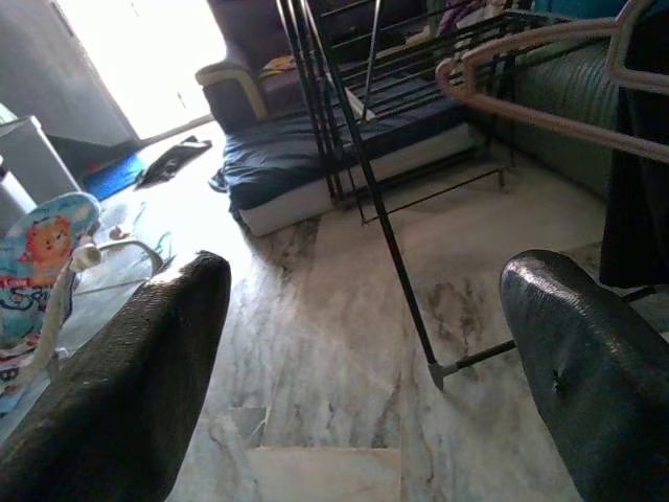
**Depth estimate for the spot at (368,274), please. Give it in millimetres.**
1184 mm

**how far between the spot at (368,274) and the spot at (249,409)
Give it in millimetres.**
467 mm

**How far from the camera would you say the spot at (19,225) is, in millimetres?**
1351 mm

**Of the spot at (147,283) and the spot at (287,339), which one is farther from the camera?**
the spot at (287,339)

